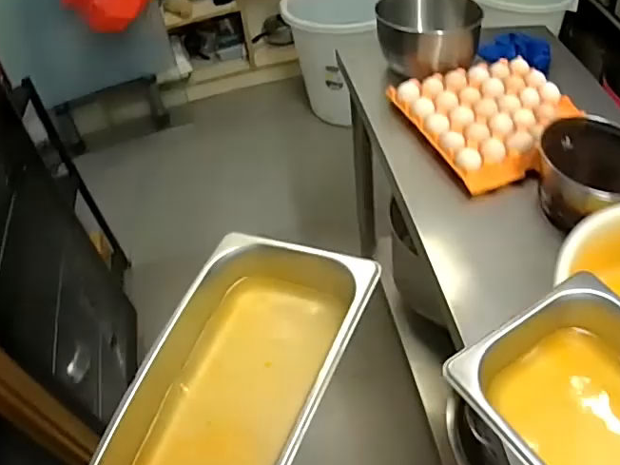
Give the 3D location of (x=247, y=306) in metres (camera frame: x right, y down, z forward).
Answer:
(-0.062, 0.072, 0.575)

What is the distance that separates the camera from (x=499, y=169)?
89.9 centimetres

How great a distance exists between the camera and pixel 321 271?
22.66 inches

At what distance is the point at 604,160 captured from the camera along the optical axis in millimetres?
797

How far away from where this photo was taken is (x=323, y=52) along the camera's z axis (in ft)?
6.933

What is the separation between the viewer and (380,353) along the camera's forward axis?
58.27 inches

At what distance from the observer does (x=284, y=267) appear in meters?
0.585

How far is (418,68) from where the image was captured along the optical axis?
109.8cm

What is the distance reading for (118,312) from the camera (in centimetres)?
153.6

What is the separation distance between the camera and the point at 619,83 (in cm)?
208.1
